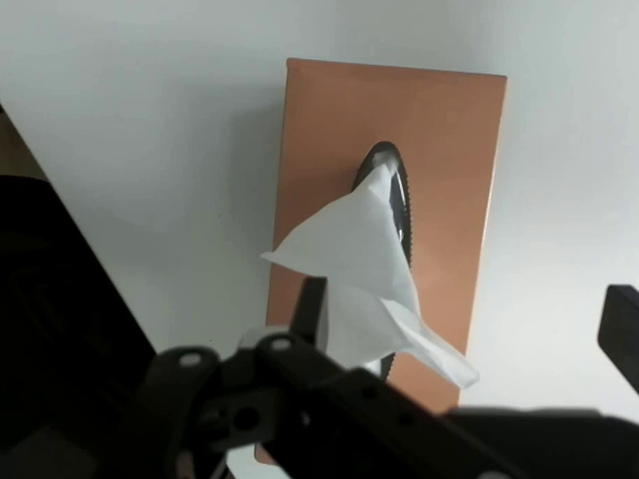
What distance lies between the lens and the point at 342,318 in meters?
0.196

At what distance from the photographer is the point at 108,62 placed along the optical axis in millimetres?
422

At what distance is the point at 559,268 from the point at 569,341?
0.058m

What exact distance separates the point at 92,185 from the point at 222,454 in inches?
14.81

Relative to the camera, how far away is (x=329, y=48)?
0.377 m

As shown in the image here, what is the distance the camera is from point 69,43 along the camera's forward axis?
0.427 metres

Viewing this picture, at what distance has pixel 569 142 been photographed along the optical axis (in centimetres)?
34.6

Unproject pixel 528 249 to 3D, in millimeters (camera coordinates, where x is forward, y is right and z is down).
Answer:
(365, 155, 8)

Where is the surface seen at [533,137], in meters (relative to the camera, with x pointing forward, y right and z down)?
(0.352, 0.153, -0.074)

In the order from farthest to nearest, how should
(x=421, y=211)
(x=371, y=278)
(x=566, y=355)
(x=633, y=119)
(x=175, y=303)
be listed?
(x=175, y=303), (x=566, y=355), (x=633, y=119), (x=421, y=211), (x=371, y=278)

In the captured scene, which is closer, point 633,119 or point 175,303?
point 633,119

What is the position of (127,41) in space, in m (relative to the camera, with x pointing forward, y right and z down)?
(0.415, -0.148, -0.154)

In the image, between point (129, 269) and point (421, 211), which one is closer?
point (421, 211)

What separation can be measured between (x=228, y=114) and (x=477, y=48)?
0.193 meters

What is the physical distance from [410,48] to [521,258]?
0.174 metres

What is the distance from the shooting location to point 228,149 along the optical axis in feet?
1.342

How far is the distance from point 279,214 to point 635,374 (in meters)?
0.193

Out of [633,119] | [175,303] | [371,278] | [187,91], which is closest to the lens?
[371,278]

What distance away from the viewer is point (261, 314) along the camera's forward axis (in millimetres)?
425

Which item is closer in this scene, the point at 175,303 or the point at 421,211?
the point at 421,211

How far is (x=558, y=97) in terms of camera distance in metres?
0.344

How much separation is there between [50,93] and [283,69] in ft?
0.645

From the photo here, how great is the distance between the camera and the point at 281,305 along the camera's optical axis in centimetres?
29.0
